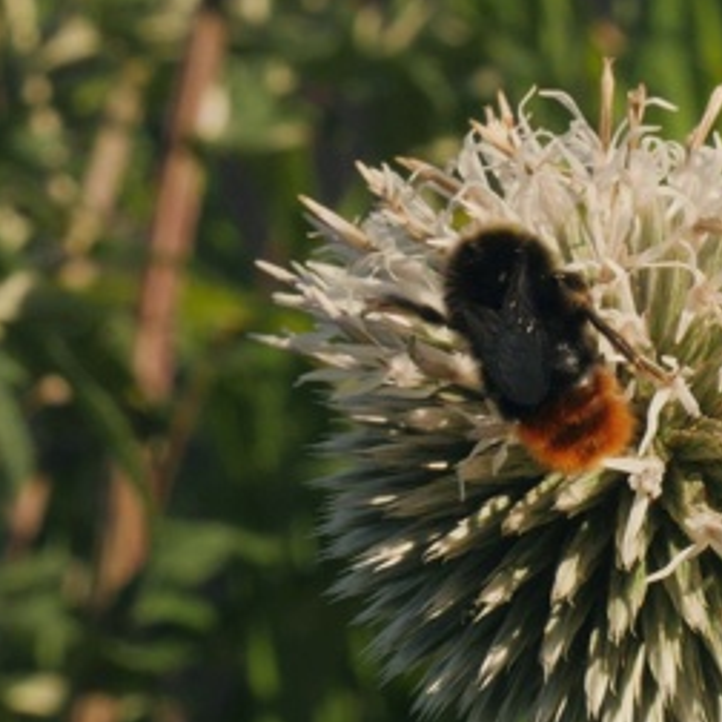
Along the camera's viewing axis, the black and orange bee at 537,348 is 0.22 m out.
